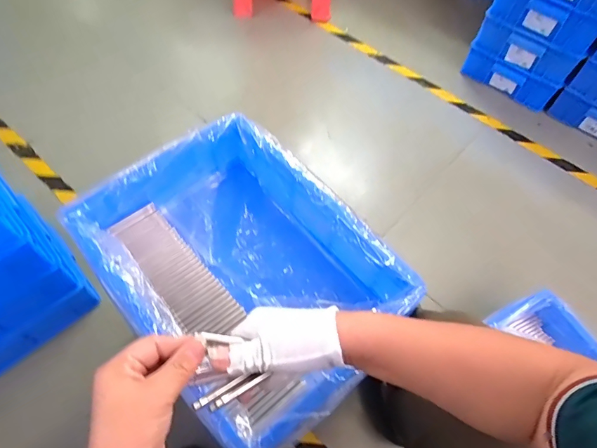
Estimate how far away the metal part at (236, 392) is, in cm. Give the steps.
Opposite edges: (209, 408), (268, 373)
Physical span ≈ 5.9 cm
Span in pixels = sqrt((268 - 209)^2 + (408 - 373)^2) = 69 px
Focal length ≈ 400 px
Distance from the camera = focal length * physical span / span in pixels = 400 * 5.9 / 69 = 34.2 cm
